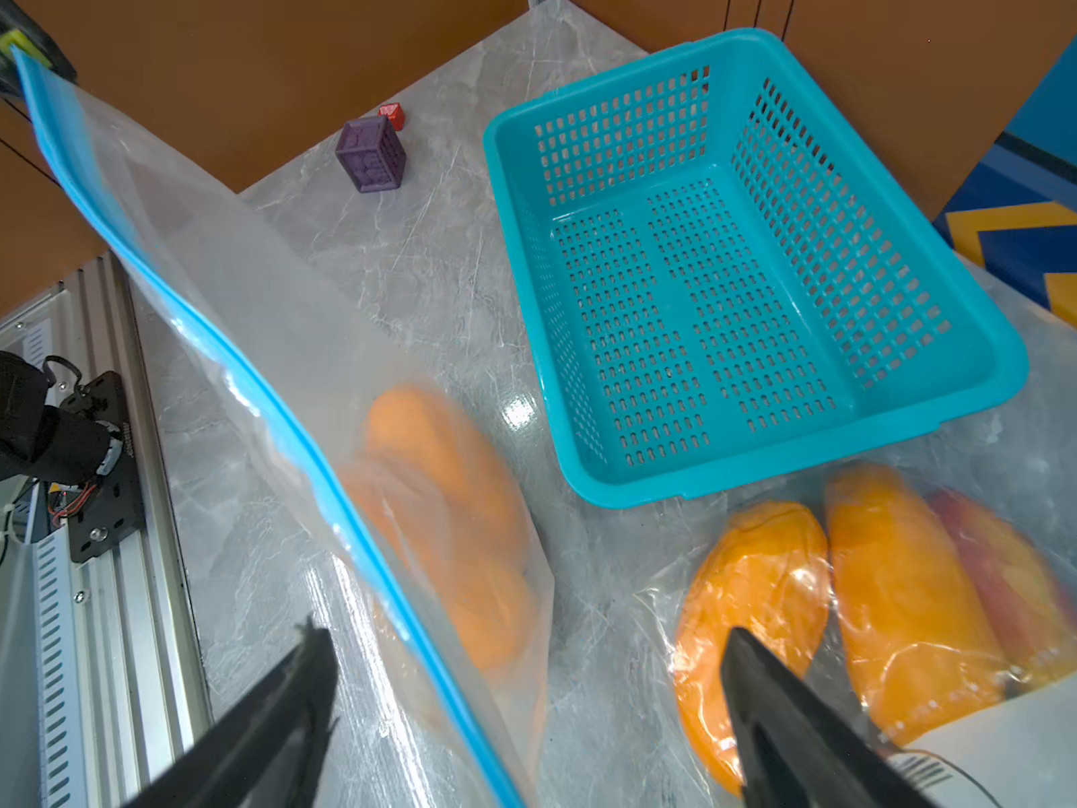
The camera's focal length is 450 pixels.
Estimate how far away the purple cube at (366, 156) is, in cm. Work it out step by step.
Real size ~ 7.2 cm
Opposite edges: (343, 167), (399, 142)
Size in the image = sqrt((399 - 343)**2 + (167 - 142)**2) = 61 px
Depth = focal length * real size / size in the image = 450 * 7.2 / 61 = 53.1 cm
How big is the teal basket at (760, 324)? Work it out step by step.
Real size ~ 26.2 cm
Opposite edges: (523, 319), (915, 207)
Size in the image = sqrt((915 - 523)**2 + (319 - 207)**2) = 408 px
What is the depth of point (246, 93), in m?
0.591
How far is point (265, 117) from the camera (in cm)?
62.0
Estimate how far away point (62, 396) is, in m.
0.499
